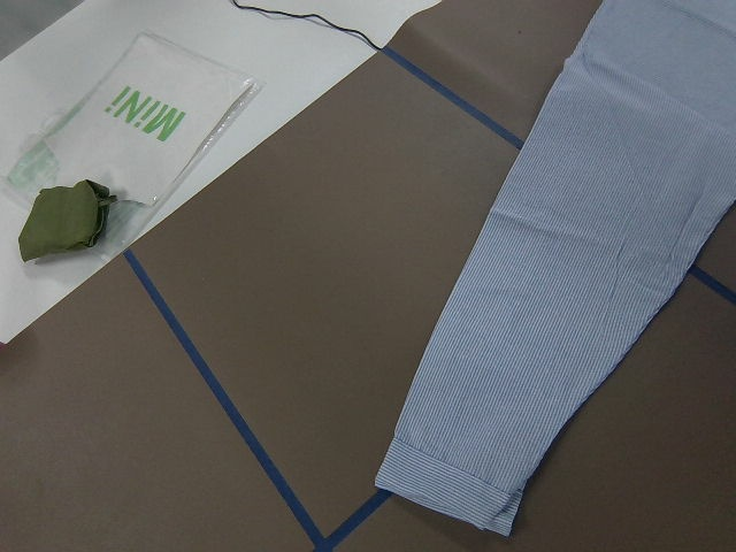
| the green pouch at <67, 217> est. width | 12 cm |
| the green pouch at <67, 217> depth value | 75 cm |
